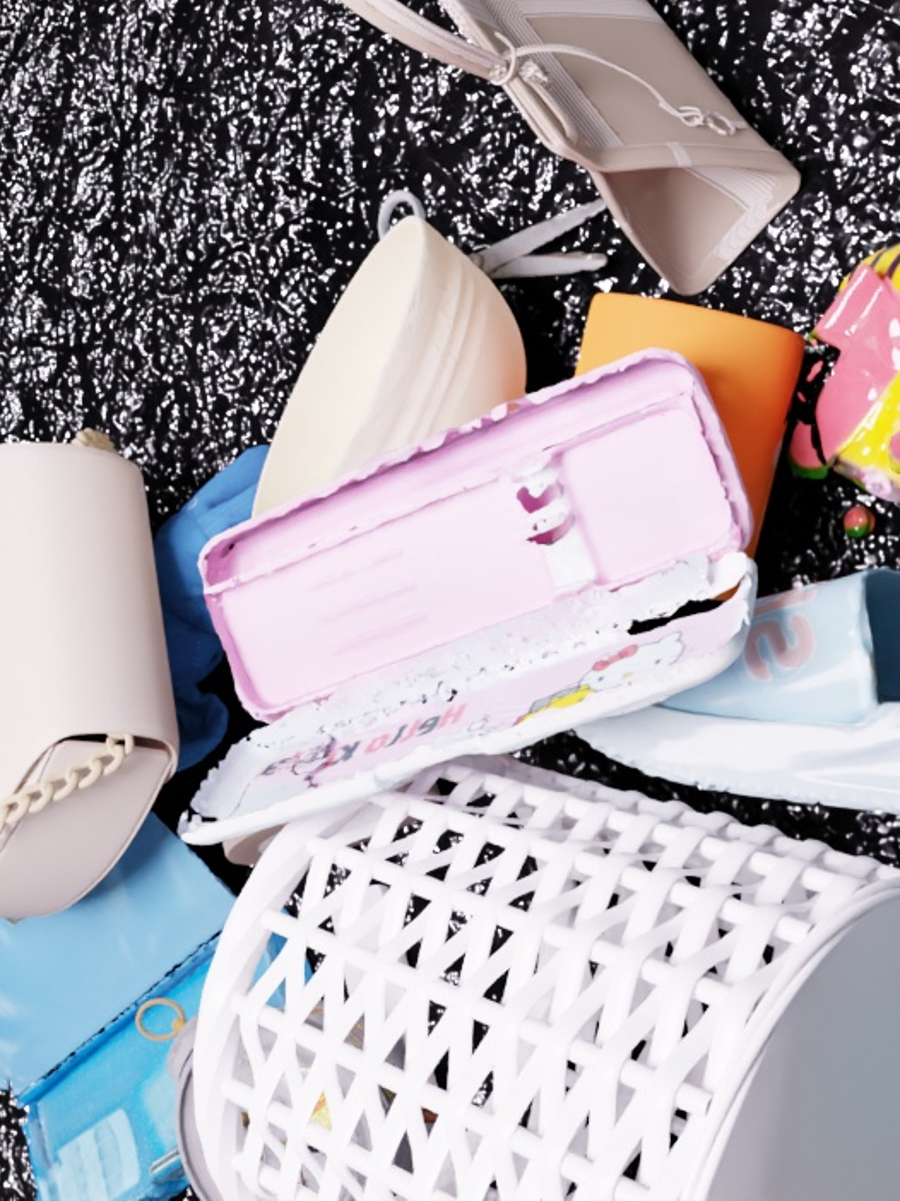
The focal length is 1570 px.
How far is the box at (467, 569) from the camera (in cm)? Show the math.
Edge pixels: (193, 794), (755, 601)
True span: about 19.3 cm
Apparent span = sqrt((755 - 193)^2 + (794 - 601)^2) = 594 px
Depth = focal length * true span / apparent span = 1570 * 19.3 / 594 = 51.0 cm
